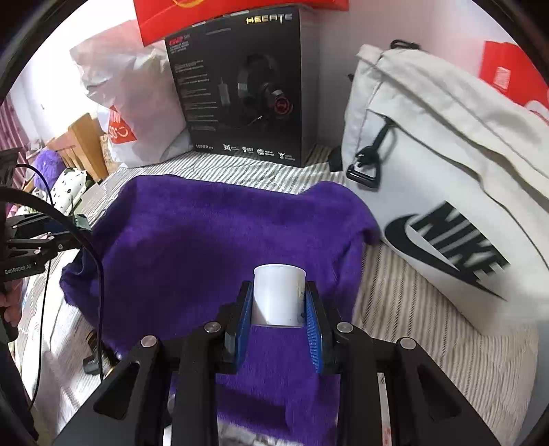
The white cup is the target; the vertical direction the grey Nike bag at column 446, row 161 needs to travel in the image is down.
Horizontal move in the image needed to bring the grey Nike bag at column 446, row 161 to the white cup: left.
